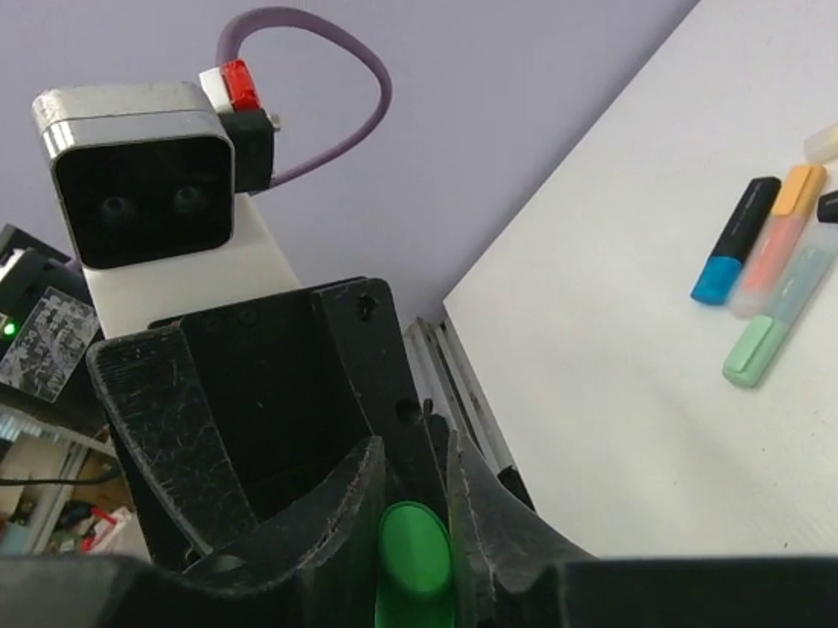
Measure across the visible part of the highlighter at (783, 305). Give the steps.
Physical size: about 11.8 cm
Edge pixels: (735, 383), (833, 225)
Apparent size = sqrt((833 - 735)^2 + (383 - 225)^2) = 186 px
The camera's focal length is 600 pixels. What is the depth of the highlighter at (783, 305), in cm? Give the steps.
Distance = focal length * physical size / apparent size = 600 * 11.8 / 186 = 38.1 cm
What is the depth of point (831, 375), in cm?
34.4
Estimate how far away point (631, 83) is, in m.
0.664
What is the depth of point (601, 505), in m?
0.430
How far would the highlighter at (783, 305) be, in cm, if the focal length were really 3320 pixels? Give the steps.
Distance = focal length * physical size / apparent size = 3320 * 11.8 / 186 = 210.6 cm
